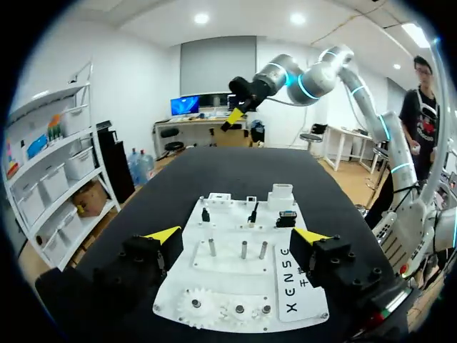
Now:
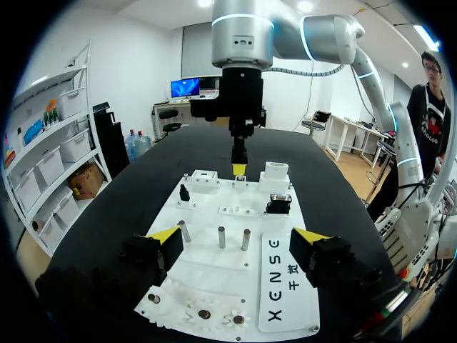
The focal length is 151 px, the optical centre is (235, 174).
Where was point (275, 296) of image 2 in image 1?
[290, 292]
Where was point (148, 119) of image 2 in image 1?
[149, 137]
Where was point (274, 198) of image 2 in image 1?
[282, 215]
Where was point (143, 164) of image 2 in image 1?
[157, 187]
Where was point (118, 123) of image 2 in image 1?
[121, 142]
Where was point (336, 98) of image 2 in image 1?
[332, 110]
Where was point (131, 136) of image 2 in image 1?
[133, 154]
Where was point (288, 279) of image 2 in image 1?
[298, 278]
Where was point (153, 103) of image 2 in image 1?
[154, 121]
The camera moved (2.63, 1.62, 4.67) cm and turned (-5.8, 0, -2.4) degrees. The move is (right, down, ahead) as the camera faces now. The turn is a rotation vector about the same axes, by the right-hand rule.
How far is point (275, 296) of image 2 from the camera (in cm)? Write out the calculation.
In image 1: (290, 292)
Lens distortion: too large to triangulate
Estimated depth ≈ 12.7 cm
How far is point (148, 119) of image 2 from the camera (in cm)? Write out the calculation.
In image 1: (149, 137)
Lens distortion: too large to triangulate
Estimated depth ≈ 215.2 cm
